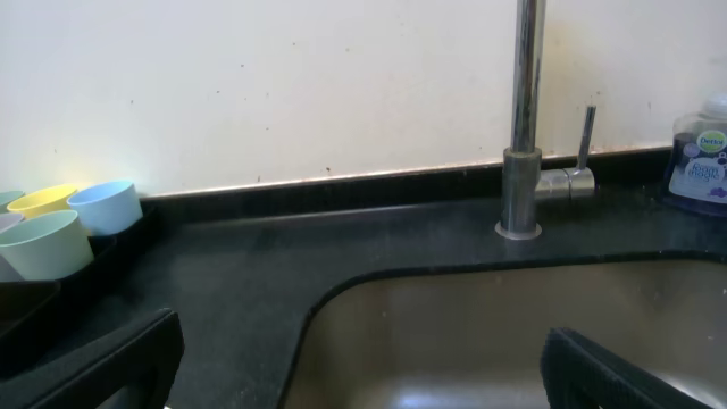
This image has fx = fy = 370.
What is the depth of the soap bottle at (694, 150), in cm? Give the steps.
Physical span ≈ 10.5 cm
Edges: (694, 114), (694, 210)
Span in the image = 210 − 114 = 96 px
Depth = focal length × physical span / span in the image = 370 × 10.5 / 96 = 40.5 cm
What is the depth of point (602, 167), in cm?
46.6
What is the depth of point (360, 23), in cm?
43.8
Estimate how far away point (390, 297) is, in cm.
34.9
